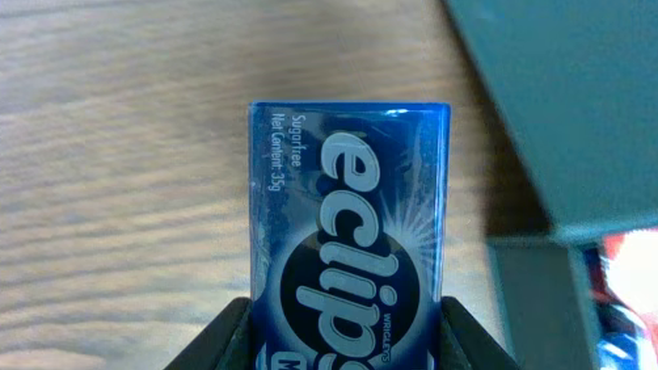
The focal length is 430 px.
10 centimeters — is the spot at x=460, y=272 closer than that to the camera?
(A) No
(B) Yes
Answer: (A) No
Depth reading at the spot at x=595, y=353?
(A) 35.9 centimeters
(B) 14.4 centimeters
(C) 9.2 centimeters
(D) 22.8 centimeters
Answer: (B) 14.4 centimeters
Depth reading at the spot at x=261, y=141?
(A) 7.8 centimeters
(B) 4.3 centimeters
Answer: (A) 7.8 centimeters
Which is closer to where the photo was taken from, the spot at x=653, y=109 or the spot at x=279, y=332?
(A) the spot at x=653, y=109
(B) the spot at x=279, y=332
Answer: (B) the spot at x=279, y=332
